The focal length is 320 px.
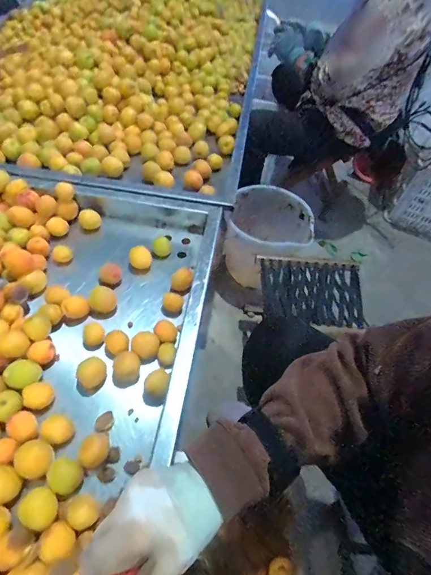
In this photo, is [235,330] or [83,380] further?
[235,330]

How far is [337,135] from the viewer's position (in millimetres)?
1037

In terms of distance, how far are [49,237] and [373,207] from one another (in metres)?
1.18

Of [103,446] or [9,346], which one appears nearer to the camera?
[103,446]

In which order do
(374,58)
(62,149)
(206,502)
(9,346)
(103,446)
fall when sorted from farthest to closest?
(374,58), (62,149), (9,346), (103,446), (206,502)

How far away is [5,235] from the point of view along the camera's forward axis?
59.6cm

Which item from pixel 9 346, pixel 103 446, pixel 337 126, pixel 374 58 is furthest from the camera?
pixel 337 126

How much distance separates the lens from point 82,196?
2.181 ft

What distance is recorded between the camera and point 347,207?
129.3 centimetres

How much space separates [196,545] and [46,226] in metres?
0.59

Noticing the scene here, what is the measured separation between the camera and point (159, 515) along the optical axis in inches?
10.11

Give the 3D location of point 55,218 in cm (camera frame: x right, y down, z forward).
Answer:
(-31.9, -13.8, 63.6)

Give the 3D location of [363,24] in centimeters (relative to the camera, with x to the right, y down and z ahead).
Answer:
(40.0, -71.1, 86.2)

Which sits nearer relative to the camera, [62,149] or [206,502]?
[206,502]

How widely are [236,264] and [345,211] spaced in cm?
57.9

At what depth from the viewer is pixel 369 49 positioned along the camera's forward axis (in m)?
0.87

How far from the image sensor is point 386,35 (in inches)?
31.92

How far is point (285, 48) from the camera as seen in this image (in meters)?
1.02

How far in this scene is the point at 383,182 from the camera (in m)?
1.19

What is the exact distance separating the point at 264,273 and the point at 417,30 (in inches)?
28.60

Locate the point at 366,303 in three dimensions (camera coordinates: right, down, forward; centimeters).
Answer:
(54.0, 5.8, 113.9)

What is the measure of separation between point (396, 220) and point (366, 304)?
0.42m

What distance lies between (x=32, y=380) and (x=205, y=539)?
1.084 ft
